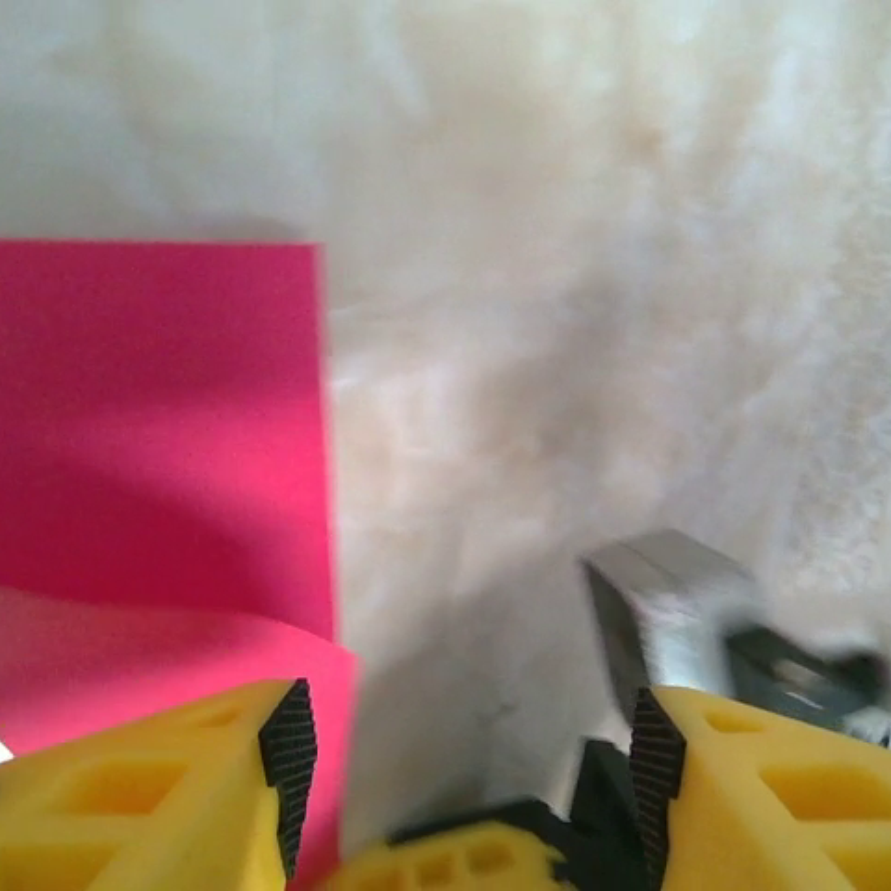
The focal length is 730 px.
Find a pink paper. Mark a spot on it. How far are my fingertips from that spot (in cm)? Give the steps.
Where the fingertips would meet: pixel (474, 718), depth ~ 9.4 cm
Pink paper: pixel (106, 422), depth ~ 10.3 cm
Forward = object depth - fingertip depth = 10.3 - 9.4 = 0.9 cm
Right of the fingertips ~ -5.2 cm
Down from the fingertips ~ -3.8 cm
Straight-line distance = sqrt(forward**2 + right**2 + down**2) = sqrt(0.9**2 + (-5.2)**2 + (-3.8)**2) = 6.5 cm
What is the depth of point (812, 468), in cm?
33.8
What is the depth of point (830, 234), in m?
0.30
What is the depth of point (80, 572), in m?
0.10
